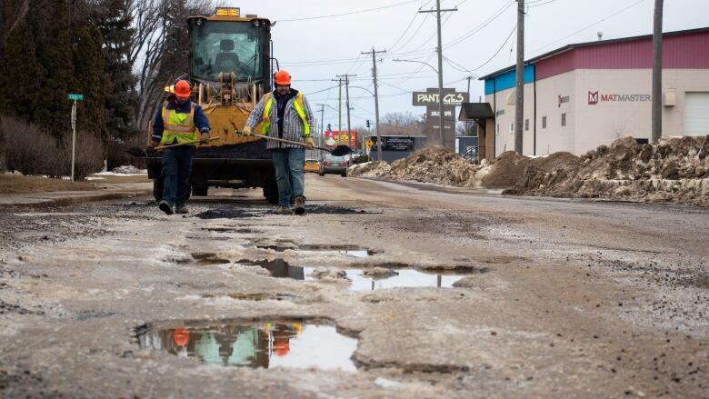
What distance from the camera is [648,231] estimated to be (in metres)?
11.9

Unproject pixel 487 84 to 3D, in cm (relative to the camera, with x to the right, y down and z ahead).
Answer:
(992, -853, 6919)

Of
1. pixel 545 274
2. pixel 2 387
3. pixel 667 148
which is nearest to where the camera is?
pixel 2 387

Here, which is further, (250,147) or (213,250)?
(250,147)

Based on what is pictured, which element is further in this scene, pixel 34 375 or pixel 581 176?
pixel 581 176

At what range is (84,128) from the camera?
37281 millimetres

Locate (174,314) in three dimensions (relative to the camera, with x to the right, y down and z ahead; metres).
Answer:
(-1.04, 0.66, 5.36)

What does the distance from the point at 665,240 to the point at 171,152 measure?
7254 mm

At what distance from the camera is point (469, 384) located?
3877 mm

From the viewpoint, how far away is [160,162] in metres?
17.0

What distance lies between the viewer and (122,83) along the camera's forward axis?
47812mm

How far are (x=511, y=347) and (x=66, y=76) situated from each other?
34626 millimetres

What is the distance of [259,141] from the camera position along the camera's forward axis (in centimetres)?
1736

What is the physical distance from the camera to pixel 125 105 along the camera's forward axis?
47844 mm

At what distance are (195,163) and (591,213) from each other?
283 inches

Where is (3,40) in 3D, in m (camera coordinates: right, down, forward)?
(-8.37, -3.79, 22.12)

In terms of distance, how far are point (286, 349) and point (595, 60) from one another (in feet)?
153

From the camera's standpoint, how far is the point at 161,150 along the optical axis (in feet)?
48.1

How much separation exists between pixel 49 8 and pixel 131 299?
28.9m

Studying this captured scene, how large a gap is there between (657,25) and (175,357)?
94.5 feet

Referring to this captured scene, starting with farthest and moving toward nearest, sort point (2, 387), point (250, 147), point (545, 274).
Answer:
point (250, 147)
point (545, 274)
point (2, 387)

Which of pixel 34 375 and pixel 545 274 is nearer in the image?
pixel 34 375

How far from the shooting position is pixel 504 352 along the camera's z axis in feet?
14.6
